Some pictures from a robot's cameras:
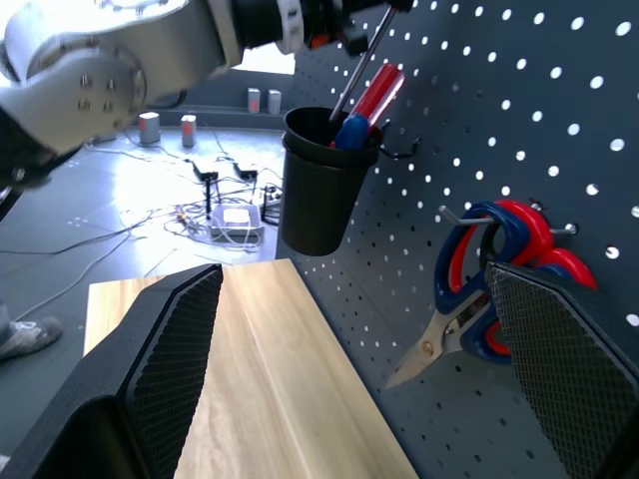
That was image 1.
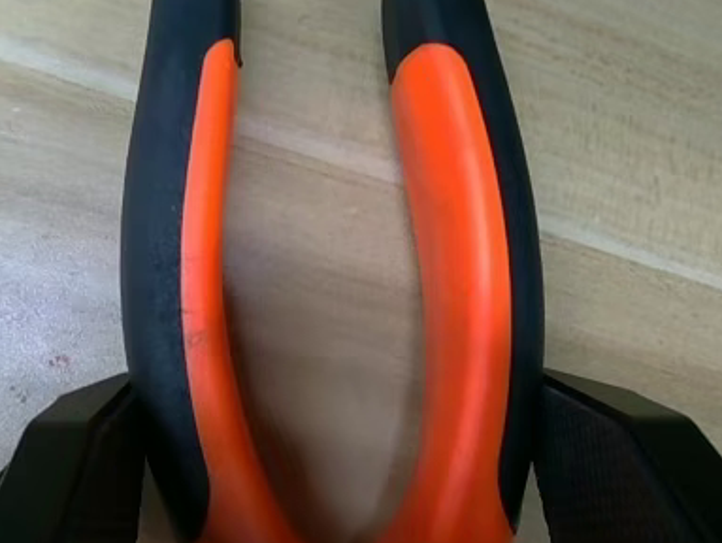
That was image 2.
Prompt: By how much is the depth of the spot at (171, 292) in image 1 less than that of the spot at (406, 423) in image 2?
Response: 31 mm.

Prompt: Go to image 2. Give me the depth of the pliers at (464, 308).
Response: Approximately 96 mm.

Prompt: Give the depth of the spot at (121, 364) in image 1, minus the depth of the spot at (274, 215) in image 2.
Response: -51 mm.

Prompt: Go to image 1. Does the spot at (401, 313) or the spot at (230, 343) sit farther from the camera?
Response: The spot at (230, 343).

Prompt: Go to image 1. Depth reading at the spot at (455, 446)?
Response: Approximately 332 mm.

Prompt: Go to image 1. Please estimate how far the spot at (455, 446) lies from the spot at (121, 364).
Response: Approximately 350 mm.

